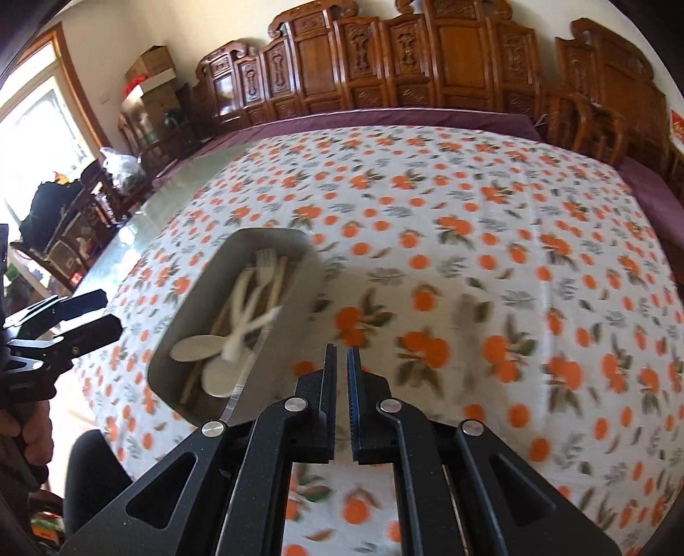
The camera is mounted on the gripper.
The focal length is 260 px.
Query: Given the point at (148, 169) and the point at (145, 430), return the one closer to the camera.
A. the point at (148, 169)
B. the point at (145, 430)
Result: B. the point at (145, 430)
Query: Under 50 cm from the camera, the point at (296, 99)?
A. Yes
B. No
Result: B. No
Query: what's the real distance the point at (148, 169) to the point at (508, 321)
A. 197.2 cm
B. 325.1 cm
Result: A. 197.2 cm
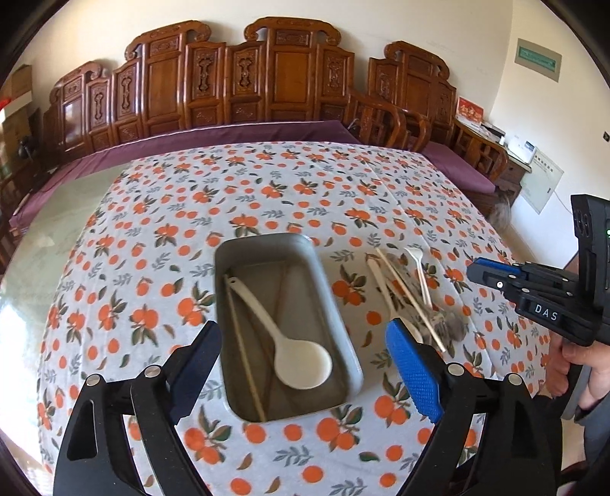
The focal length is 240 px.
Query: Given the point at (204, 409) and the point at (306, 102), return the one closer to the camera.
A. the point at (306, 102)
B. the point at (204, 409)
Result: B. the point at (204, 409)
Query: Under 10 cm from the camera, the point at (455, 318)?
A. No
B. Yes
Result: A. No
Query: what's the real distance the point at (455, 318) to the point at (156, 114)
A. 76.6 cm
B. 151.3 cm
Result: B. 151.3 cm
